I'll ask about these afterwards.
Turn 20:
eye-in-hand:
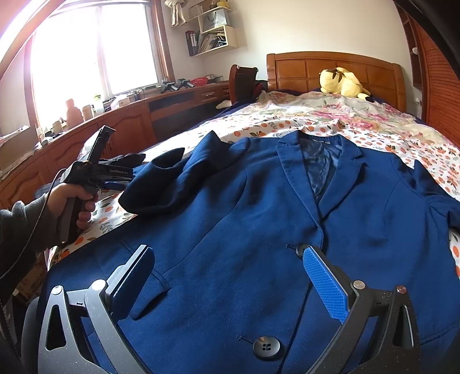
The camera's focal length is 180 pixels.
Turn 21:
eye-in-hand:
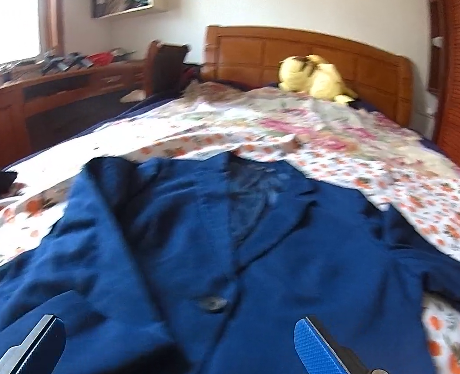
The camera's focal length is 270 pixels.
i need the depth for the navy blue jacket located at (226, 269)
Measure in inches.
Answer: It's roughly 10.8 inches from the lens.
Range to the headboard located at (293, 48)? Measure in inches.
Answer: That's 65.5 inches.
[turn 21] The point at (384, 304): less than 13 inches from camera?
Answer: Yep
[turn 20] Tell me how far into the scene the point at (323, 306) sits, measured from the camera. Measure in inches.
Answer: Close to 4.1 inches.
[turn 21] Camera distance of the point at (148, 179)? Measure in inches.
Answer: Its depth is about 17.4 inches.
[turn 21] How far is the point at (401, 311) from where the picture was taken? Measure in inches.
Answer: Estimated at 8.7 inches.
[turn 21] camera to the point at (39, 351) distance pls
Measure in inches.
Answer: Somewhere near 2.5 inches.
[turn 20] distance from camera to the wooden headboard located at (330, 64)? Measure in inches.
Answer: Roughly 44.1 inches from the viewpoint.
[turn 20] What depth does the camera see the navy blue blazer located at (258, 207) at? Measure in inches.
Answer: I'd say 8.8 inches.
